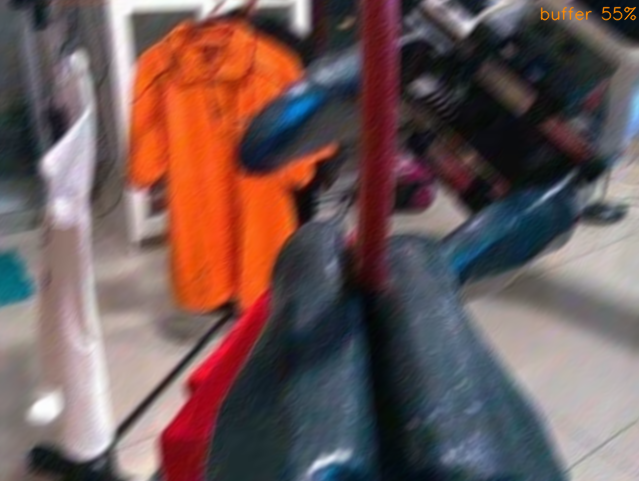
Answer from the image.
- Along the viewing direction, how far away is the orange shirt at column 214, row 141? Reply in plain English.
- Roughly 52.7in from the viewpoint.
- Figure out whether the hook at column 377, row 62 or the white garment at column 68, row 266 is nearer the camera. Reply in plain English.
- It's the hook.
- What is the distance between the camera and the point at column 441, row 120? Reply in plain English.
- It's roughly 7.8in from the lens.
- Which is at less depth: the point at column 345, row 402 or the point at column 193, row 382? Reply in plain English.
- The point at column 345, row 402 is the nearer one.
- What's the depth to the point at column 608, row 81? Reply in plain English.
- The camera is 7.0in from the point at column 608, row 81.
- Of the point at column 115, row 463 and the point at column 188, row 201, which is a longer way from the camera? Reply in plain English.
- The point at column 188, row 201 lies farther out.
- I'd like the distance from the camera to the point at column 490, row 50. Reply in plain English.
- 7.4in from the camera.
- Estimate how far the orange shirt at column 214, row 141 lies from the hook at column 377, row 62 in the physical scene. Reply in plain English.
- Just about 51.4in.
